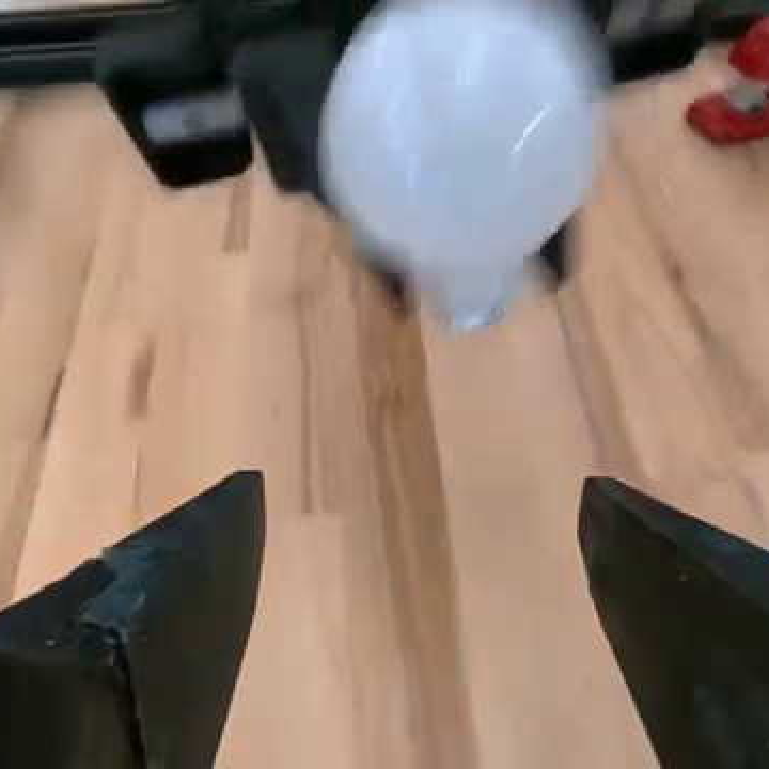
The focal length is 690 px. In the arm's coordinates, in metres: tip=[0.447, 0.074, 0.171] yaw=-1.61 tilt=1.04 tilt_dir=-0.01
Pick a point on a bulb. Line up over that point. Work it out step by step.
Bulb: at (460, 129)
Going straight down, the gripper lands at: (413, 735)
Error right in the picture ≈ 0.009 m
Error up in the picture ≈ 0.061 m
Picture right, in the arm's axes = (cos(yaw), sin(yaw)) = (cos(-1.61), sin(-1.61)) = (-0.039, -0.999)
Picture up, in the arm's axes = (-sin(yaw), cos(yaw)) = (0.999, -0.039)
Move = error right × picture right + error up × picture up = 0.009 × (-0.039, -0.999) + 0.061 × (0.999, -0.039) = (0.061, -0.011) m
New position = tip + move = (0.447, 0.074) + (0.061, -0.011) = (0.508, 0.063) m
Distance to move = √(0.061² + (-0.011)²) = 0.062 m
Lined up before moving (within 0.02 m)? 0.062 ≥ 0.02, so no
